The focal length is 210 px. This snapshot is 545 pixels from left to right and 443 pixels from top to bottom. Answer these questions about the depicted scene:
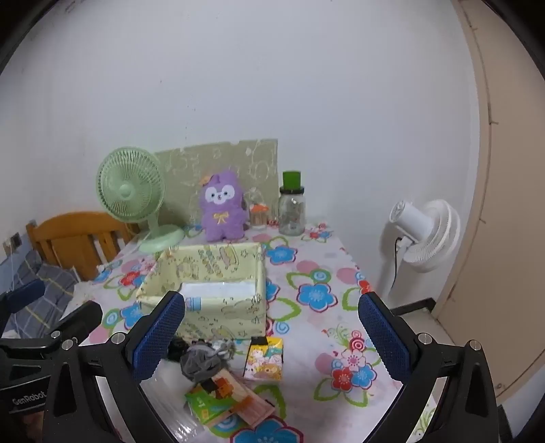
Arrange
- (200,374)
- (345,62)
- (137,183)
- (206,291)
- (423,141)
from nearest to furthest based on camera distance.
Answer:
(200,374)
(206,291)
(137,183)
(345,62)
(423,141)

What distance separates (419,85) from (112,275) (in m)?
1.274

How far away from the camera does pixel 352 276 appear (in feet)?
1.438

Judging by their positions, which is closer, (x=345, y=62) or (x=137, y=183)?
(x=137, y=183)

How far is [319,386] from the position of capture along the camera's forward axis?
22.4 cm

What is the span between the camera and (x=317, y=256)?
519 millimetres

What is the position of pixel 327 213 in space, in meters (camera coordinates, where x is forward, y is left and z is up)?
(0.753, -0.207, 0.072)

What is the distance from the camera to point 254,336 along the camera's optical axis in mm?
292

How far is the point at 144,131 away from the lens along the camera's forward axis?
1.873ft

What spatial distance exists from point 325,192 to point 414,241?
37.7cm

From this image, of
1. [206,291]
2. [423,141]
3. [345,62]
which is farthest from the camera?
[423,141]

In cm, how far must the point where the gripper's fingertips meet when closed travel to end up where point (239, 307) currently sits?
15.7

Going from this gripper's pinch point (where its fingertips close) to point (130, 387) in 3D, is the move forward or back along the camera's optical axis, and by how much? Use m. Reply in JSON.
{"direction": "back", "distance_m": 0.089}

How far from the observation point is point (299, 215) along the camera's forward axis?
60.3 cm

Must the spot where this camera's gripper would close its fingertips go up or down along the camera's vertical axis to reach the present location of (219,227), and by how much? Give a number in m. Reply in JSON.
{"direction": "up", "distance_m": 0.054}

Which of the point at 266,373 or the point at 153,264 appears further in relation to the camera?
the point at 153,264

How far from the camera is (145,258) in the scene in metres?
0.537

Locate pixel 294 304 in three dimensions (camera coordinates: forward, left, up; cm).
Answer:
(37.5, -4.4, -13.4)

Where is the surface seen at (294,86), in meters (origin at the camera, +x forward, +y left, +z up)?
(0.553, -0.077, 0.474)

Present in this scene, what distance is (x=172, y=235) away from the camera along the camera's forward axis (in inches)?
24.59

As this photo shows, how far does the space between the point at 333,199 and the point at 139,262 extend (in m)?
0.676

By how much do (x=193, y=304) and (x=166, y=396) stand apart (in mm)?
142

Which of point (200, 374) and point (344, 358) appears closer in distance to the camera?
point (200, 374)

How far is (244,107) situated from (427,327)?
1540mm

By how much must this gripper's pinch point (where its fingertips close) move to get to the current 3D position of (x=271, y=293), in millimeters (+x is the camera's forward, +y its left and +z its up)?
(279, -1, -83)

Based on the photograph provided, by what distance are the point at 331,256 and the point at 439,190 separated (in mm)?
723

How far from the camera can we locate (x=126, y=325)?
1.027ft
